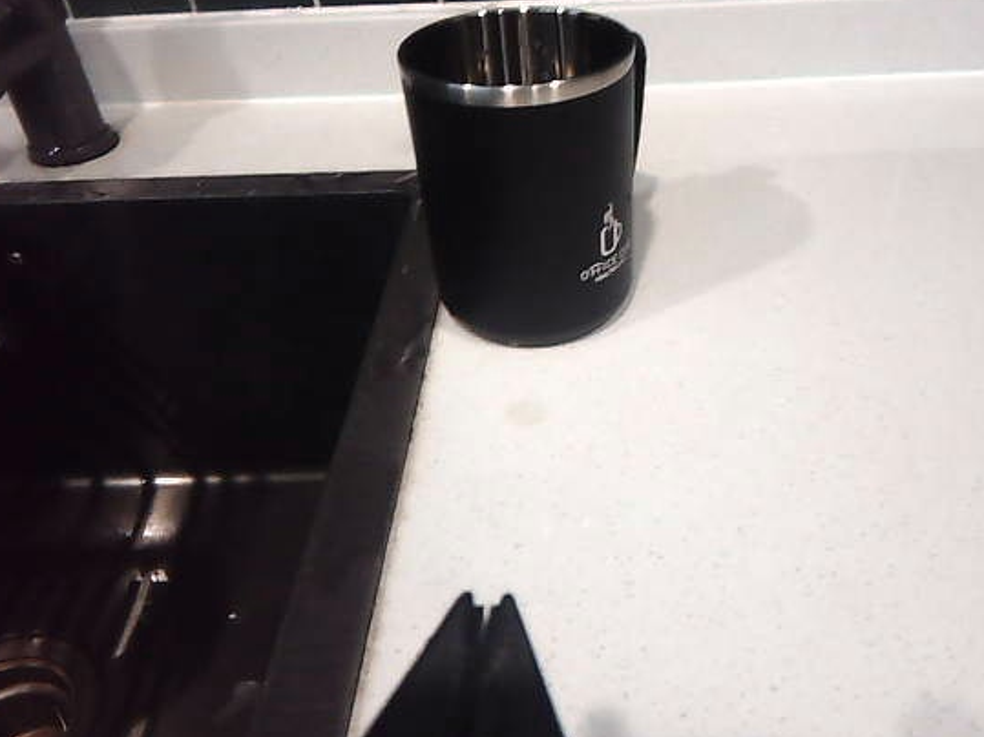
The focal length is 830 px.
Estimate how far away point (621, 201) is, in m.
0.308
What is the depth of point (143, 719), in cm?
42.1
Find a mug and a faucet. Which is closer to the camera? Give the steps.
Mug: at (523, 97), depth ~ 26.1 cm
Faucet: at (28, 61), depth ~ 43.6 cm
Comparison: 26.1 < 43.6
Answer: mug
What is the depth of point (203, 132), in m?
0.506
